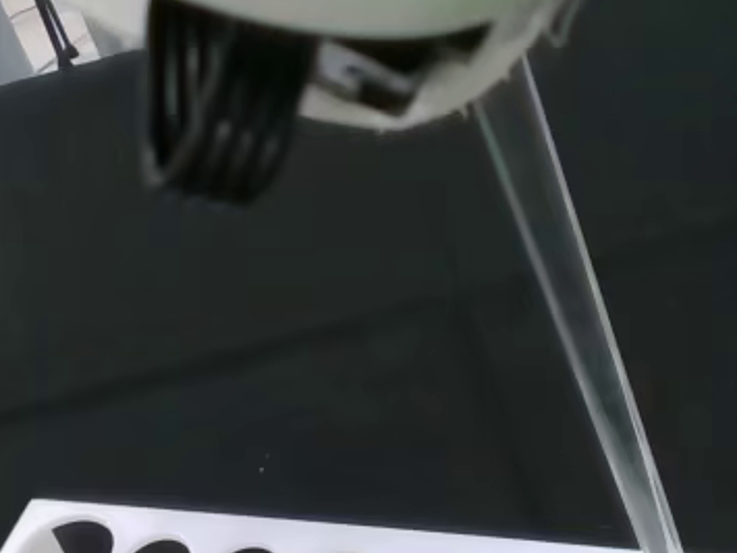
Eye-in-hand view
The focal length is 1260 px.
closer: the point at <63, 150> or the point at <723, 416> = point at <723, 416>
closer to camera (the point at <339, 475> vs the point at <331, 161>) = point at <339, 475>
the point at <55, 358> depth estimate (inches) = 24
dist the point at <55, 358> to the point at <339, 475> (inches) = 7
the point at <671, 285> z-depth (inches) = 22
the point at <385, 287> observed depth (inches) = 23
